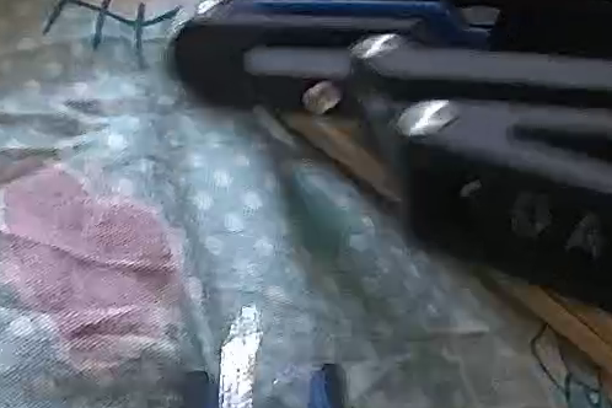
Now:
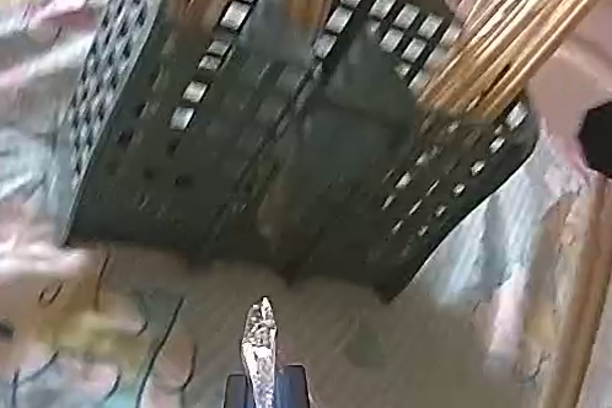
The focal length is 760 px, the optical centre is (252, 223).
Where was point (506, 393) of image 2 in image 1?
out of view
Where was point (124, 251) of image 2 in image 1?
out of view
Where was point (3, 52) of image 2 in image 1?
out of view
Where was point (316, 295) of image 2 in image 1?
out of view
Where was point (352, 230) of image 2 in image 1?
out of view
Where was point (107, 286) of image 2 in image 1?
out of view
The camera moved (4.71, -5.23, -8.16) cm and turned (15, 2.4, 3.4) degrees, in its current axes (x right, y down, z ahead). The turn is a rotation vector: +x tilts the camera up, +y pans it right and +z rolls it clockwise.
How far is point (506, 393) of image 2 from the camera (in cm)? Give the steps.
Match in image 1: out of view, so can't triangulate
Estimated depth ≈ 36.4 cm
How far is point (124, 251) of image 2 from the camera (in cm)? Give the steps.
Match in image 1: out of view, so can't triangulate
Estimated depth ≈ 30.4 cm
